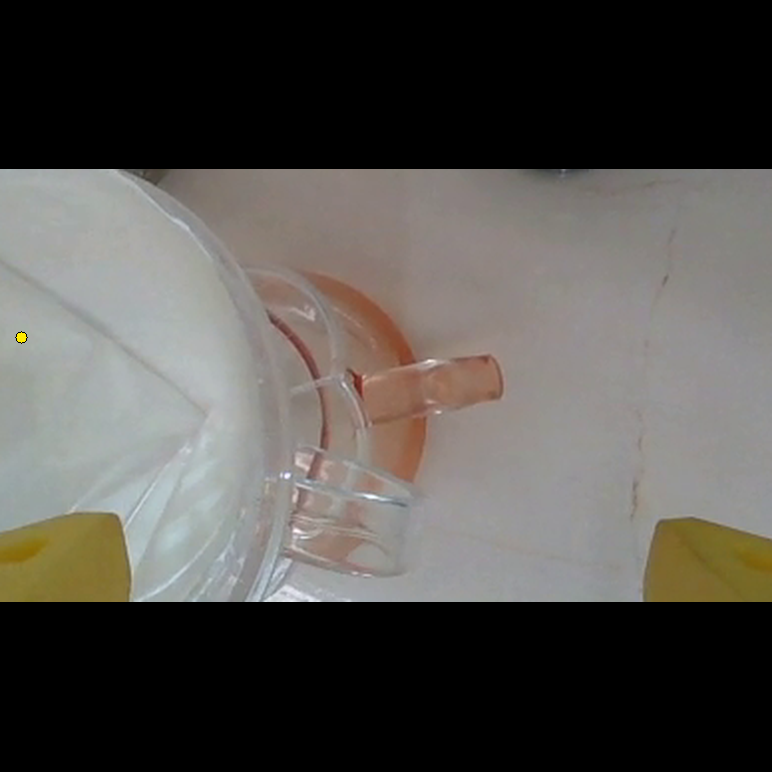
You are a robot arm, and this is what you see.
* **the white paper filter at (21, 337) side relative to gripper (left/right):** left
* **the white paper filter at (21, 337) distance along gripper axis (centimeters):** 4.9
